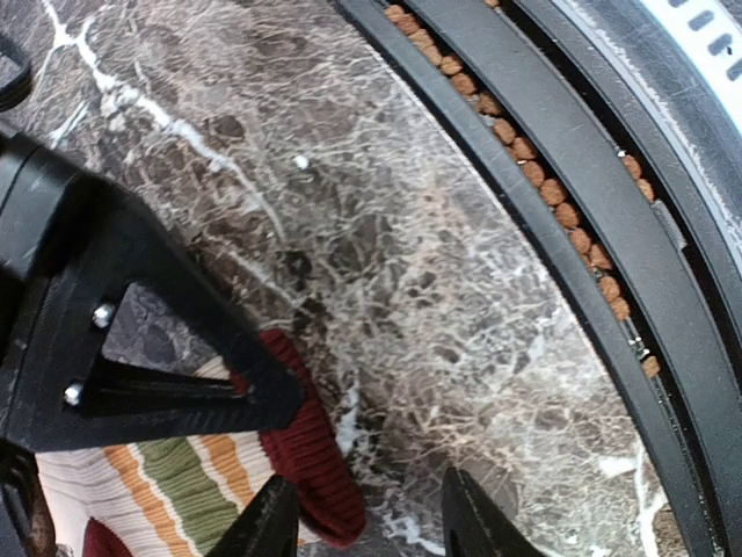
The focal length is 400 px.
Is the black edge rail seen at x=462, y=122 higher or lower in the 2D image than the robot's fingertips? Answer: higher
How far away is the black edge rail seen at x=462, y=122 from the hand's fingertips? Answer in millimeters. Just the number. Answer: 107
